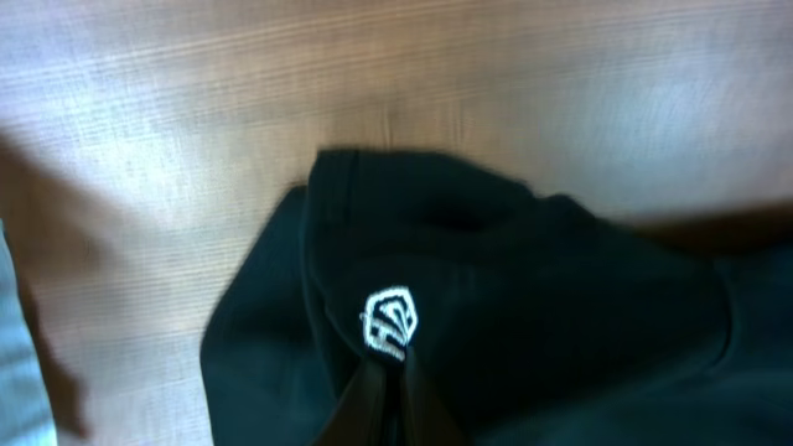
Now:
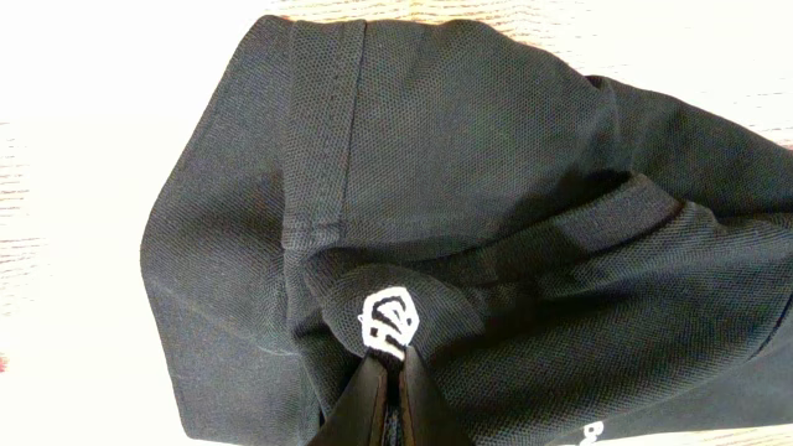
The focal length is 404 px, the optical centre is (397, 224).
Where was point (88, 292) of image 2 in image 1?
[158, 376]
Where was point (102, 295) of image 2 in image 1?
[168, 377]
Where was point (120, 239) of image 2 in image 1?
[186, 335]
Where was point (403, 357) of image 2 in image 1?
on the gripper
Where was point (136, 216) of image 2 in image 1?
[199, 317]
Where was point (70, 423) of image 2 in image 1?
out of view
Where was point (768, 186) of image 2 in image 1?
[661, 276]
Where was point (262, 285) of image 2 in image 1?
[288, 366]
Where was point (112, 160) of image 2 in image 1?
[186, 280]
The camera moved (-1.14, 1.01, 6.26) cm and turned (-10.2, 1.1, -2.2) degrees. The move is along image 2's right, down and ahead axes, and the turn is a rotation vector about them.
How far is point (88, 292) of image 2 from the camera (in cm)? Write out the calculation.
In image 1: (158, 376)
Lens distortion: small
Corrected for the turn = (158, 376) rotated by (10.2, -1.1, 2.2) degrees = (155, 291)
Parallax in x = 155 - 88 = 67 px
Pixels from centre = 155 - 397 = -242 px
Depth = (focal length * move right - pixels from centre * move ahead) / parallax = (404 * (-1.14) - (-242) * 6.26) / 67 = (-460.56 - (-1514.92)) / 67 = 1054.36 / 67 = 15.7 cm
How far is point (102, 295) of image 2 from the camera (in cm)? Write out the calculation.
In image 1: (168, 377)
Lens distortion: small
Corrected for the turn = (168, 377) rotated by (10.2, -1.1, 2.2) degrees = (165, 292)
Parallax in x = 165 - 102 = 63 px
Pixels from centre = 165 - 397 = -232 px
Depth = (focal length * move right - pixels from centre * move ahead) / parallax = (404 * (-1.14) - (-232) * 6.26) / 63 = (-460.56 - (-1452.32)) / 63 = 991.76 / 63 = 15.7 cm
